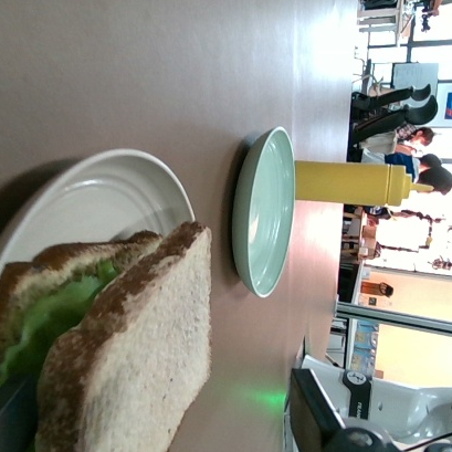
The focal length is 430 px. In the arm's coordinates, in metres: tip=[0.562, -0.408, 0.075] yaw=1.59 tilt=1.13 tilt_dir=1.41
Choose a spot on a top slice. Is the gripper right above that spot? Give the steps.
Top slice: pixel (135, 358)
Where the gripper would land: (133, 370)
Error right in the image ≈ 0.003 m
Error up in the image ≈ 0.004 m
Image right, in the arm's axes = (cos(yaw), sin(yaw)) = (cos(1.59), sin(1.59)) = (-0.019, 1.000)
Image up, in the arm's axes = (-sin(yaw), cos(yaw)) = (-1.000, -0.019)
Move = error right × image right + error up × image up = 0.003 × (-0.019, 1.000) + 0.004 × (-1.000, -0.019) = (-0.004, 0.003) m
Target = tip + move = (0.562, -0.408) + (-0.004, 0.003) = (0.558, -0.405) m
Length of the move = √((-0.004)² + 0.003²) = 0.005 m
Lined up (within 0.02 m)? 0.005 < 0.02, so yes
